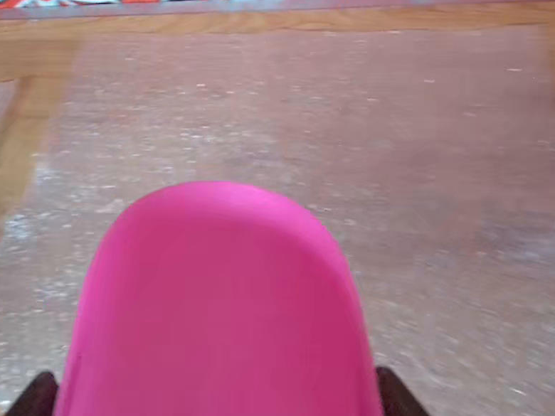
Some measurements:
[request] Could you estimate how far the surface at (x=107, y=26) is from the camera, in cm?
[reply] 45.3 cm.
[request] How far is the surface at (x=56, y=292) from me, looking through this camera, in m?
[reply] 0.348 m.
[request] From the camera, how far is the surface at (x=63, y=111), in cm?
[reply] 41.6 cm.
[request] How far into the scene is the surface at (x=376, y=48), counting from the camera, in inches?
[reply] 15.7 in.
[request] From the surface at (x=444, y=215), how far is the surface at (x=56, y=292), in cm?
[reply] 27.8 cm.
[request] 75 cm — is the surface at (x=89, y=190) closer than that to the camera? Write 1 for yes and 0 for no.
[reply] 1
